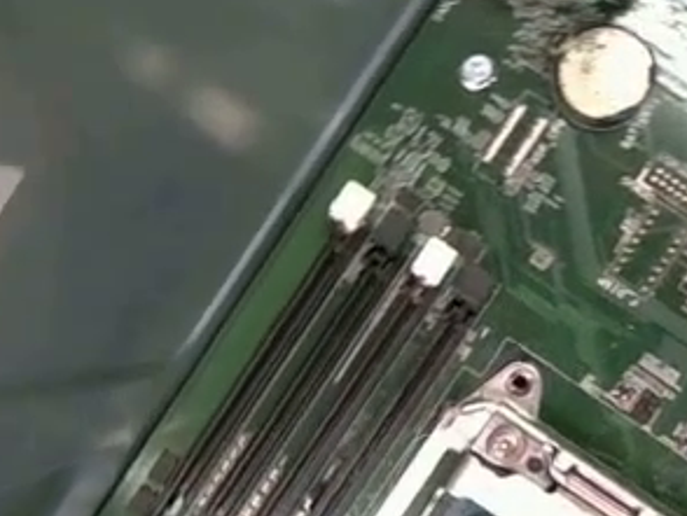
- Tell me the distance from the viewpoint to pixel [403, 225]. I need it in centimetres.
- ~19.4 cm
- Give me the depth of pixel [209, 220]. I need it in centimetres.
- ~17.8 cm
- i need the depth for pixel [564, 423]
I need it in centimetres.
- ~20.2 cm
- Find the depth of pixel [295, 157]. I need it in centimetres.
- ~20.1 cm
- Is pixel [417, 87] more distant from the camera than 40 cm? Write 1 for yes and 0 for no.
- 0
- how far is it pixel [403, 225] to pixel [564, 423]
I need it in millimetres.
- ~58 mm
